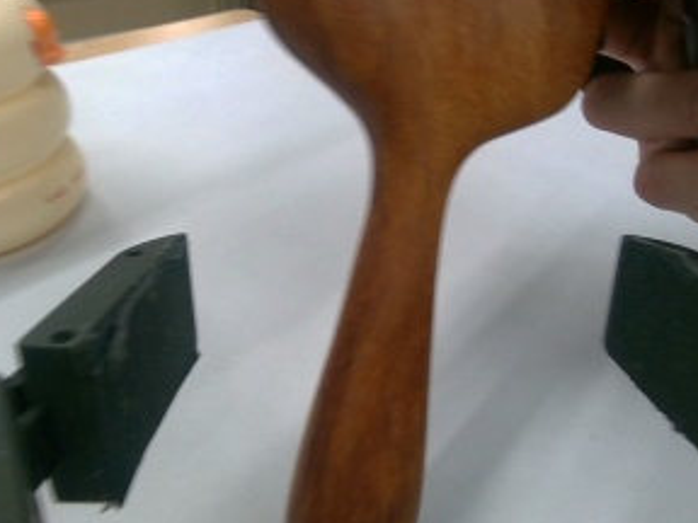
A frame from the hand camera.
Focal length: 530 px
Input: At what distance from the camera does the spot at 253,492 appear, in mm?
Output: 165 mm
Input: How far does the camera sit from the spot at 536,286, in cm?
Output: 24.9 cm
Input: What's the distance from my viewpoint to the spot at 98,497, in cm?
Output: 7.3 cm
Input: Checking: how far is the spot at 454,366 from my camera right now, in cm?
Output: 21.0 cm
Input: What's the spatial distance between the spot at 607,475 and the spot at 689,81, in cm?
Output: 12.7 cm
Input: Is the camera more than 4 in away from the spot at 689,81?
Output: Yes
